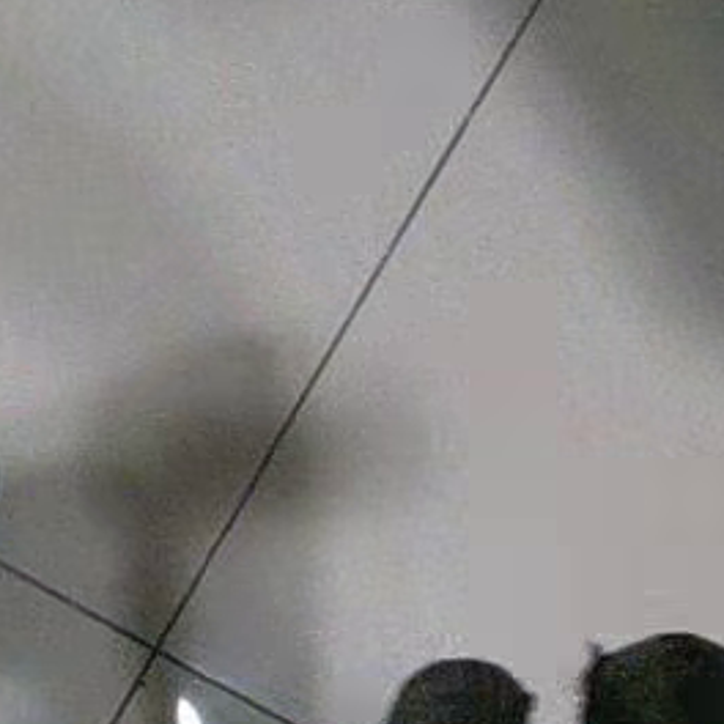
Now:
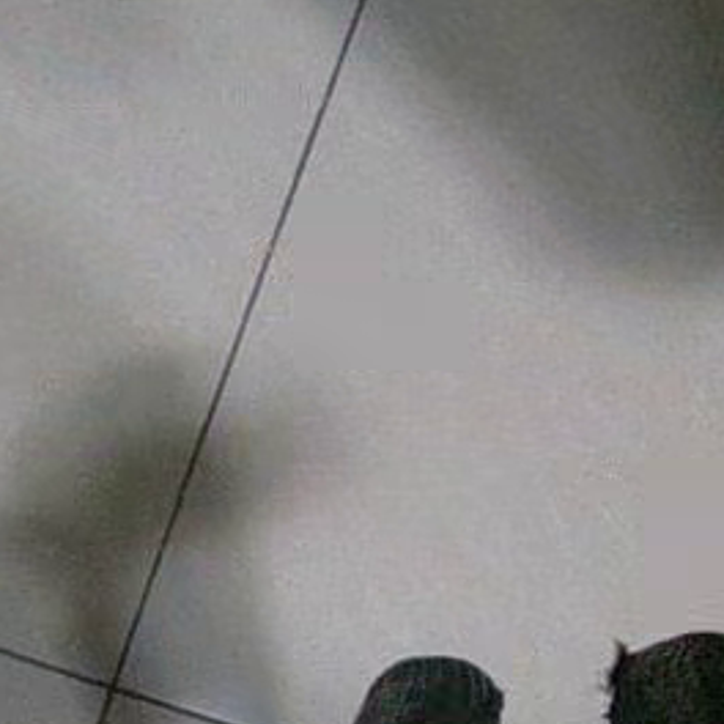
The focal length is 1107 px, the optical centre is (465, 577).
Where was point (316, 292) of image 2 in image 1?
[427, 297]
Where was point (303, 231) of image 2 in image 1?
[424, 235]
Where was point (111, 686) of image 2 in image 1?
[154, 648]
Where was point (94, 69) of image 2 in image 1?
[249, 38]
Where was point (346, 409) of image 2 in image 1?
[435, 419]
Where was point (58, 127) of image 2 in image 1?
[204, 88]
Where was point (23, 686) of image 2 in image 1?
[68, 631]
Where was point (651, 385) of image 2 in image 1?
out of view
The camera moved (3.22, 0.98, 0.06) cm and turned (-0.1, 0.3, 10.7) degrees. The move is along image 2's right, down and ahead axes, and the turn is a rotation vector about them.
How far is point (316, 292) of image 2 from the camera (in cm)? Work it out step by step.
Match in image 1: (427, 297)
Lens distortion: small
With the camera's turn undone = (427, 297) rotated by (0.1, -0.3, -10.7) degrees = (370, 307)
Shift in x = 370 - 316 = 54 px
Pixels from centre = 370 - 465 = -95 px
Depth = (focal length × move right - pixels from centre × move ahead) / shift = (1107 × 3.22 - (-95) × 0.06) / 54 = (3564.54 - (-5.7)) / 54 = 3570.24 / 54 = 66.1 cm
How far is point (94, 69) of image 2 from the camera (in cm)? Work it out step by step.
Match in image 1: (249, 38)
Lens distortion: small
With the camera's turn undone = (249, 38) rotated by (0.1, -0.3, -10.7) degrees = (146, 85)
Shift in x = 146 - 94 = 52 px
Pixels from centre = 146 - 465 = -319 px
Depth = (focal length × move right - pixels from centre × move ahead) / shift = (1107 × 3.22 - (-319) × 0.06) / 52 = (3564.54 - (-19.14)) / 52 = 3583.68 / 52 = 68.9 cm
